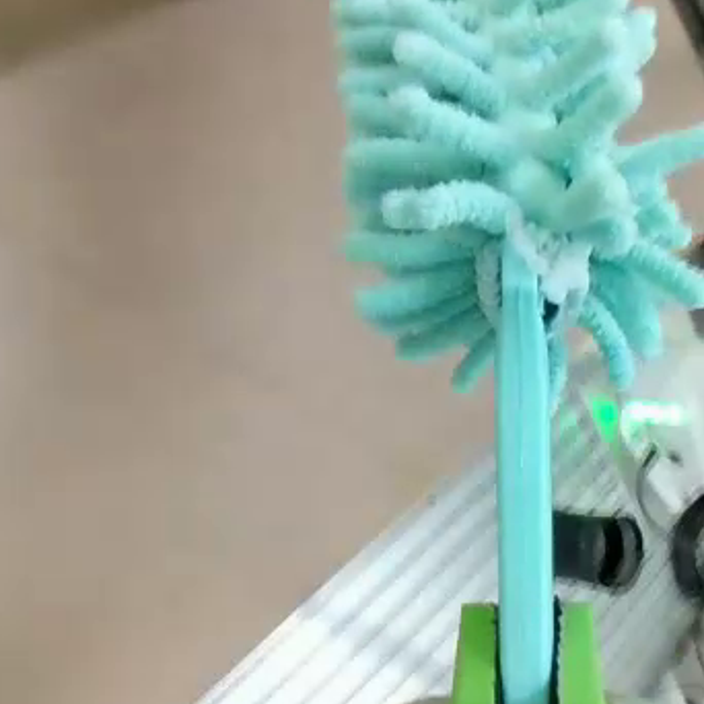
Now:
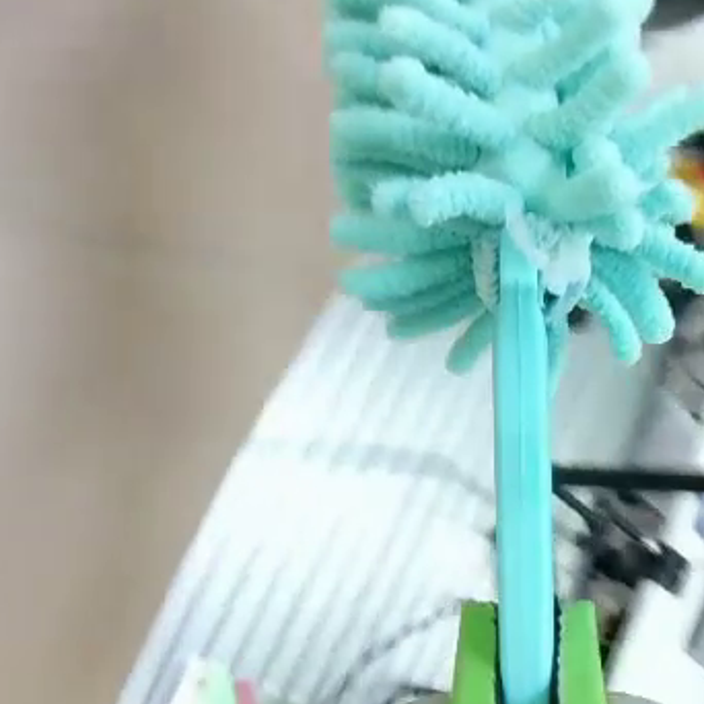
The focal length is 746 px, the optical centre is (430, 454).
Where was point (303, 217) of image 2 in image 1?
[419, 425]
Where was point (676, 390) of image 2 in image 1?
[684, 676]
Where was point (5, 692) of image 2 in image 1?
out of view
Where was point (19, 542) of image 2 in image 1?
[64, 620]
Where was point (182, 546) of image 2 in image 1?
[209, 682]
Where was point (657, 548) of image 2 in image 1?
out of view
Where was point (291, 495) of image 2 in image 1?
[308, 665]
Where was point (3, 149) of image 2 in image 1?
[183, 258]
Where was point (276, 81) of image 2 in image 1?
hidden
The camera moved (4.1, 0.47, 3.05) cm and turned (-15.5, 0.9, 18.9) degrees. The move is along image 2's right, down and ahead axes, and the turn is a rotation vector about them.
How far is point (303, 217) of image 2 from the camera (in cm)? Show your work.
In image 1: (419, 425)
Lens distortion: too large to triangulate
Depth by eye: about 49.1 cm
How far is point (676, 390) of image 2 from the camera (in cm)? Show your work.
In image 1: (684, 676)
Lens distortion: too large to triangulate
Depth by eye: about 94.5 cm
